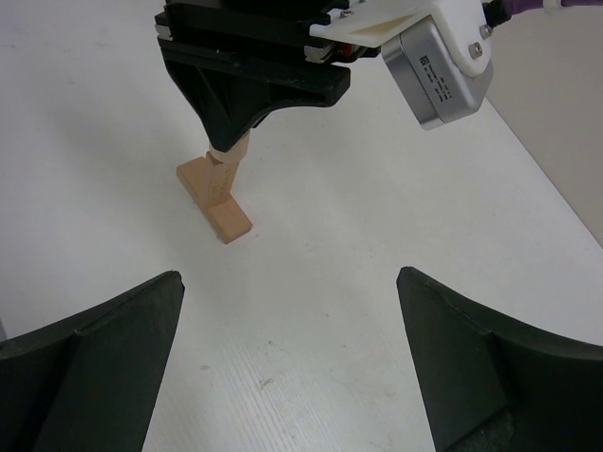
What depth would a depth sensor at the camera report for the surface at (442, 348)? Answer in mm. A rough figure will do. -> 102 mm
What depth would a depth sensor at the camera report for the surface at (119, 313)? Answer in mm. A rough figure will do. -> 99 mm
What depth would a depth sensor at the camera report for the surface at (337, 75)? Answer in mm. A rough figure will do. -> 167 mm
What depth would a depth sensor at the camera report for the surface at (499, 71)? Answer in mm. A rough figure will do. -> 585 mm
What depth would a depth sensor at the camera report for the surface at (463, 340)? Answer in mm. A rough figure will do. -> 88 mm
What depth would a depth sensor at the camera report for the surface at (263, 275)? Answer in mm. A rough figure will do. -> 360 mm
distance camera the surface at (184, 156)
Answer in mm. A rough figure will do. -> 386 mm
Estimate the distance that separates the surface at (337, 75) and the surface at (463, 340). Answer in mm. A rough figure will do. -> 125 mm
